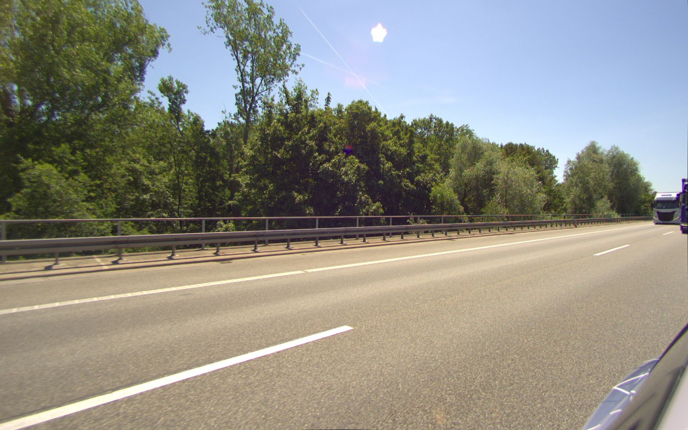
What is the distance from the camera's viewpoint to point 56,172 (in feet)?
79.6

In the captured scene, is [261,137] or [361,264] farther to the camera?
[261,137]

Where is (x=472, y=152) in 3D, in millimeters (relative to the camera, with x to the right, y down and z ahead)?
(16214, -6886, 43480)

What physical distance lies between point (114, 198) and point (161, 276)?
1031 inches

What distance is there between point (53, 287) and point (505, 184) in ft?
119

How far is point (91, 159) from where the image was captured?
1053 inches

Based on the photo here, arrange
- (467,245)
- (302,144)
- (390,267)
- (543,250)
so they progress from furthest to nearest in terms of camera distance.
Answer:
(302,144), (467,245), (543,250), (390,267)

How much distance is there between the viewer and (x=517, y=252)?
12.7 meters

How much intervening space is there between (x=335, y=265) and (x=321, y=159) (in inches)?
446

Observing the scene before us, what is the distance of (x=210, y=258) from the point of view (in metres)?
10.2

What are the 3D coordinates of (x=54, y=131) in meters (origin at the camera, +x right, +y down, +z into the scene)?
(-20.75, -5.56, 25.91)

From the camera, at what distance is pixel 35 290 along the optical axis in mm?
6450

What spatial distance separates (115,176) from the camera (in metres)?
32.7

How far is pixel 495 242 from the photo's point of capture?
1683 centimetres

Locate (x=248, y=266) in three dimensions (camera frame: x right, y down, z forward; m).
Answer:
(-2.38, 1.39, 9.30)

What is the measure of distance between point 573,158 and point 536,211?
2587cm

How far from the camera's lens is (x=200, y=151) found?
100.0 feet

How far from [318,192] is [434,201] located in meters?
8.93

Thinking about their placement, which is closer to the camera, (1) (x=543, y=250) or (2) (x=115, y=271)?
(2) (x=115, y=271)

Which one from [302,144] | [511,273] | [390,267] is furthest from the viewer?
[302,144]

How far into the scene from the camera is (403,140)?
2786 cm

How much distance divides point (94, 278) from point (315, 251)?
6571 millimetres

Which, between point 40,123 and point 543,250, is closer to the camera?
point 543,250
